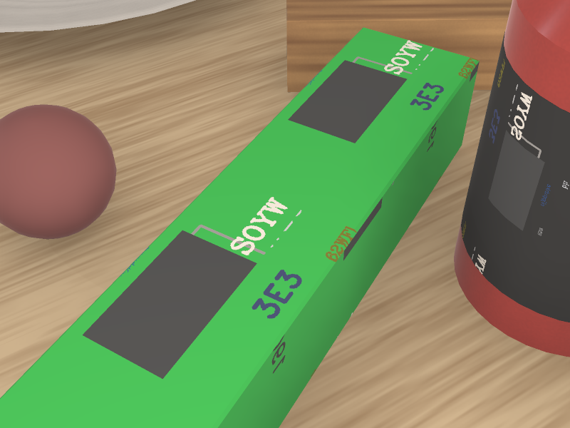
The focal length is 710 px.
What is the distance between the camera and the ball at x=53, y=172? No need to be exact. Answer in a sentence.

The camera sees the ball at x=53, y=172 at a depth of 21 cm.

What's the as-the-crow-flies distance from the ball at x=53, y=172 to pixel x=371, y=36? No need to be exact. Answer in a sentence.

The real-world distance between the ball at x=53, y=172 and pixel x=371, y=36 is approximately 12 cm.

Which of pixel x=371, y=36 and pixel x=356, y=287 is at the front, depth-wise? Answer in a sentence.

Of the two, pixel x=371, y=36 and pixel x=356, y=287, the one nearest the camera is pixel x=356, y=287.

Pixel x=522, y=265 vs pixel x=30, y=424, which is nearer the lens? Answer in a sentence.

In this photo, of pixel x=522, y=265 and pixel x=30, y=424, the one closer to the camera is pixel x=30, y=424.

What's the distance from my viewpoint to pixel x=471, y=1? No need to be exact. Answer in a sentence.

Pixel x=471, y=1 sits 28 cm from the camera.

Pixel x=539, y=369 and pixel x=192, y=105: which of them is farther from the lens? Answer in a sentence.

Comparing how far pixel x=539, y=369 and pixel x=192, y=105 are from the camera, the farther is pixel x=192, y=105.

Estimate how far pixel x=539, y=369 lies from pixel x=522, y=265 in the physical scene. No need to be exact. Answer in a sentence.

A string stretched from pixel x=522, y=265 to pixel x=539, y=369 would measure 3 cm.

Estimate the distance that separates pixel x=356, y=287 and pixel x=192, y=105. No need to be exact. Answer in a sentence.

As the crow flies, pixel x=356, y=287 to pixel x=192, y=105 is 12 cm.

